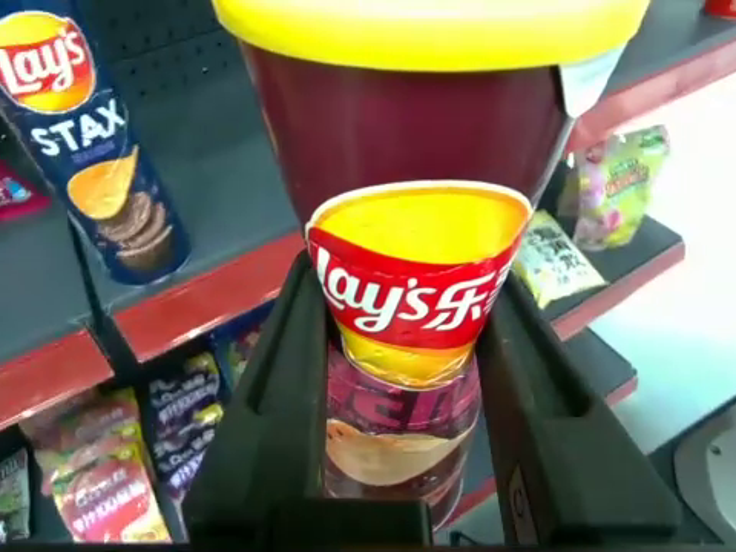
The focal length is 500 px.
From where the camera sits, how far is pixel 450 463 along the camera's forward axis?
0.134m

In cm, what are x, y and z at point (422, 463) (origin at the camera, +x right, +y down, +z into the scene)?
(1.4, 4.8, 12.8)

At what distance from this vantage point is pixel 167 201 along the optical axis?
34.9 centimetres

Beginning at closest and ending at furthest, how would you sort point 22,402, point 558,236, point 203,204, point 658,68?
point 22,402, point 203,204, point 658,68, point 558,236

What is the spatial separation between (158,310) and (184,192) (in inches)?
4.80

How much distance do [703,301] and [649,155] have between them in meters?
0.833

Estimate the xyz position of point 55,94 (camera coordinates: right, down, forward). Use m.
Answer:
(-0.164, -0.095, 0.262)

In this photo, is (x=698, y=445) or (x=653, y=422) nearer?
(x=698, y=445)

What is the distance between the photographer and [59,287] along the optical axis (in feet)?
1.199

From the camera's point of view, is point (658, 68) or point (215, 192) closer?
point (215, 192)

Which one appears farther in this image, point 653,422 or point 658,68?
point 653,422

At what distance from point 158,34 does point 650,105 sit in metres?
0.517

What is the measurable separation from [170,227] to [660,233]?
900 mm

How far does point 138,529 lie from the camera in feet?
2.029

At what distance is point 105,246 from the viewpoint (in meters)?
0.333

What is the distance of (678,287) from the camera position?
4.812 feet

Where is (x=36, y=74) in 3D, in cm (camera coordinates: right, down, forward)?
(-16.8, -10.2, 25.3)

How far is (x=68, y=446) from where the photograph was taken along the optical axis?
699 mm

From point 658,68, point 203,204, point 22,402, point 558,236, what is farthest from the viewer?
point 558,236

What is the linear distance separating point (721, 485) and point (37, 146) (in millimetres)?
482

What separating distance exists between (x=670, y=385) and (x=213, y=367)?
115.3cm

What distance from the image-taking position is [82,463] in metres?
0.663

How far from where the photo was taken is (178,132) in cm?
50.6
